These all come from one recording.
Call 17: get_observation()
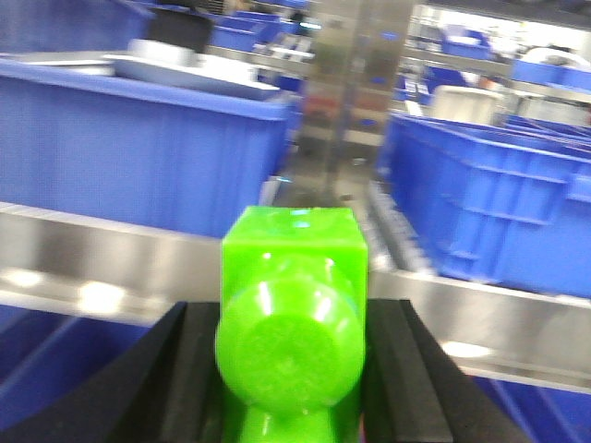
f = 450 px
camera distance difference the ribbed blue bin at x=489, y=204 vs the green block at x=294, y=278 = 415 mm
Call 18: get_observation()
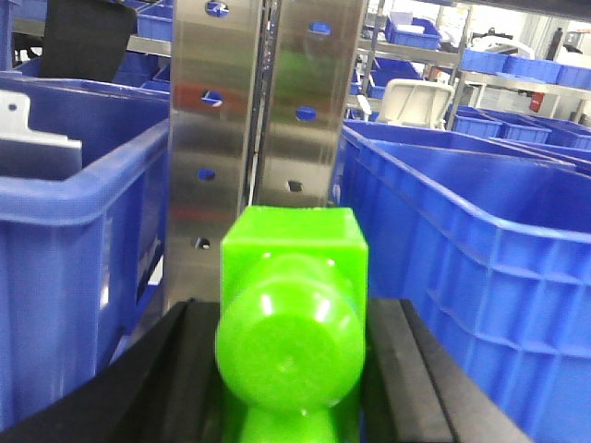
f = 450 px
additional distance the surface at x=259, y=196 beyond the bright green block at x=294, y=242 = 208 mm
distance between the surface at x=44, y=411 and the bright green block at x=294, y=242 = 52 mm
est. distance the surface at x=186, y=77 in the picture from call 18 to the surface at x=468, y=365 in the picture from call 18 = 261 mm
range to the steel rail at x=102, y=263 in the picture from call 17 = 484 mm
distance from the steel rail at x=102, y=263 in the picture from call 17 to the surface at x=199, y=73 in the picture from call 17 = 258 mm
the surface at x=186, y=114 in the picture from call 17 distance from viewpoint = 461 mm
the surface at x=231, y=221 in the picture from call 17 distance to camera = 494 mm
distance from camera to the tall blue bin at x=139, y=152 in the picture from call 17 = 477 mm
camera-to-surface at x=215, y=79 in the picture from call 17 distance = 572 mm
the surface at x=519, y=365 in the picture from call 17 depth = 506 mm
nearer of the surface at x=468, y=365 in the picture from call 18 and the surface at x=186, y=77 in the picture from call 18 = the surface at x=186, y=77 in the picture from call 18
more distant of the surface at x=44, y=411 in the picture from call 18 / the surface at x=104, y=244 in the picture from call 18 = the surface at x=104, y=244 in the picture from call 18
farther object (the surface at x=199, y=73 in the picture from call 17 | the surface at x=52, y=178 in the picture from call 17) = the surface at x=199, y=73 in the picture from call 17
